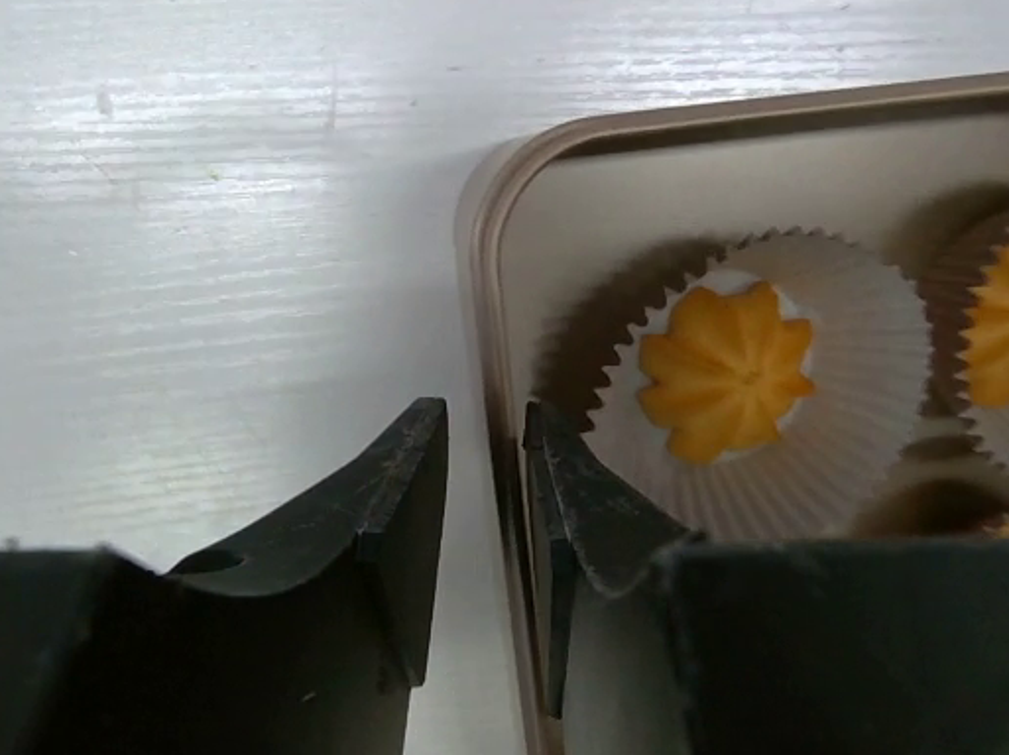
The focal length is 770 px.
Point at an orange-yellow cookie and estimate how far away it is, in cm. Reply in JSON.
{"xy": [726, 366], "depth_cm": 17.2}
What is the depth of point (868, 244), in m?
0.183
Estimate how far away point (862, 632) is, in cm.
3.1
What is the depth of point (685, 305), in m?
0.173
